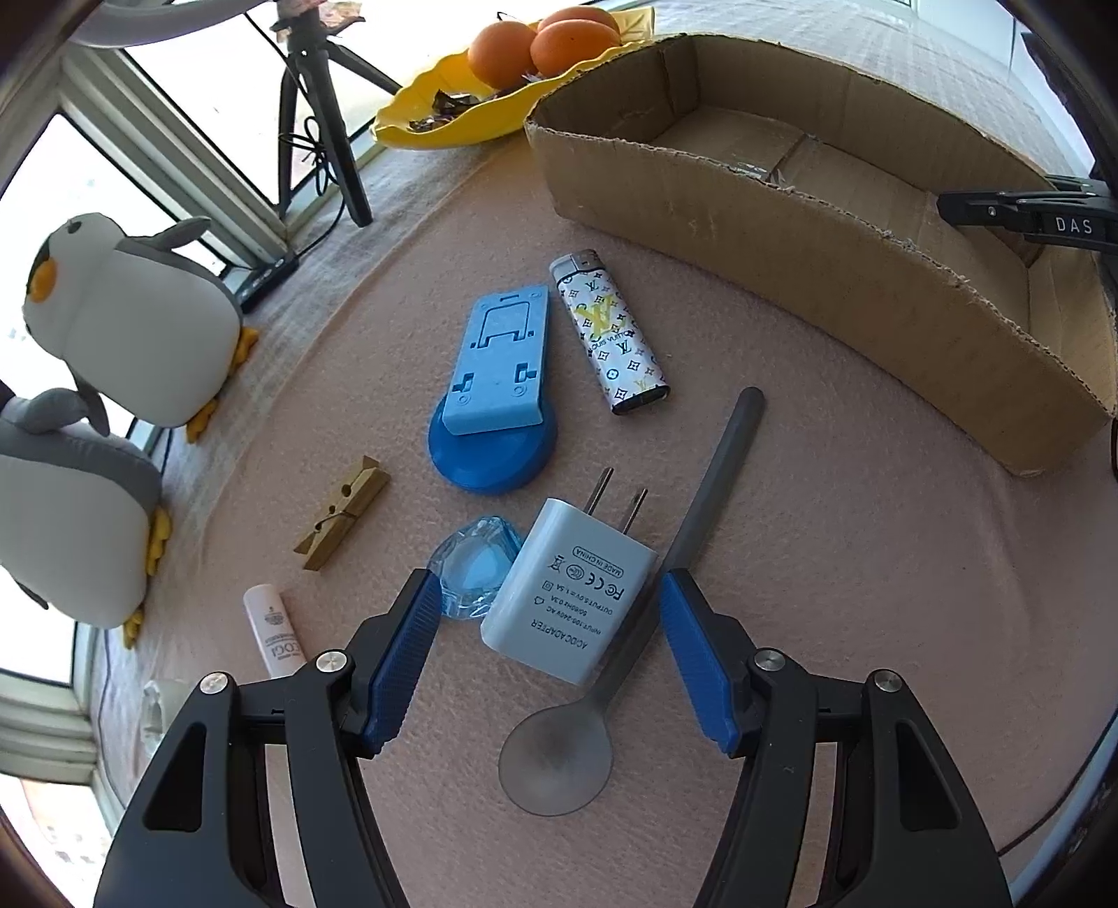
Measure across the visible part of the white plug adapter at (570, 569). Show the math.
Actual size ~ 3.5 cm
Edges: (523, 545), (631, 602)
Apparent size = sqrt((631 - 523)**2 + (602 - 545)**2) = 122 px
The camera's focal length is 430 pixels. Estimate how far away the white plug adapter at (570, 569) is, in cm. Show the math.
Depth = focal length * actual size / apparent size = 430 * 3.5 / 122 = 12.3 cm
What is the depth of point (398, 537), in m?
0.166
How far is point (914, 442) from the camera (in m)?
0.117
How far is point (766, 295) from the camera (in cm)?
14.4
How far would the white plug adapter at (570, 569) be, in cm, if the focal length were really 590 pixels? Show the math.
Depth = focal length * actual size / apparent size = 590 * 3.5 / 122 = 16.9 cm
